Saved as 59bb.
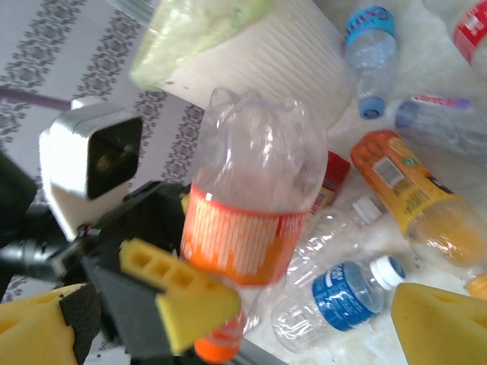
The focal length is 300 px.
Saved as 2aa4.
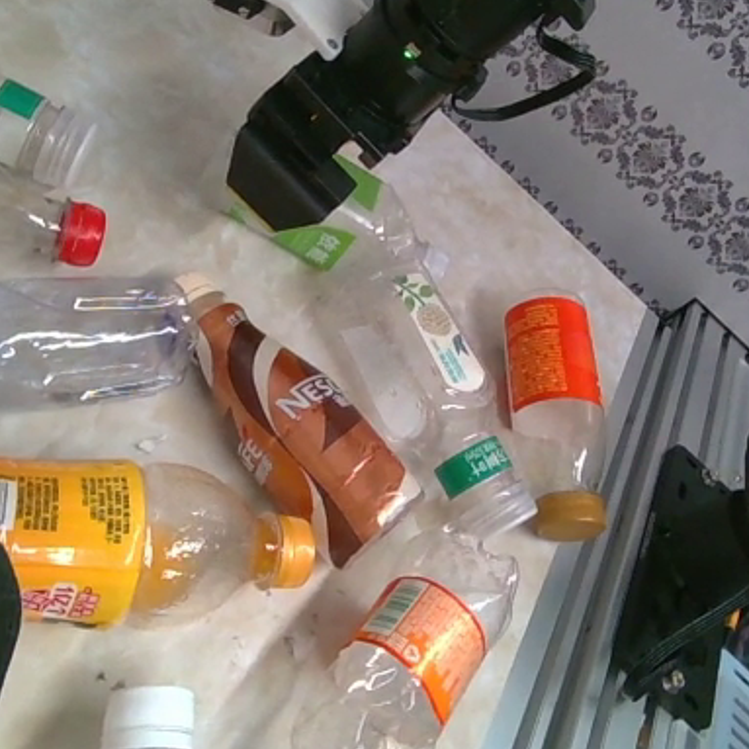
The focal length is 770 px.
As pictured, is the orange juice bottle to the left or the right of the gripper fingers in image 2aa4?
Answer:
left
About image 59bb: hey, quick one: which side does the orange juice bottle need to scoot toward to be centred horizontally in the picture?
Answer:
left
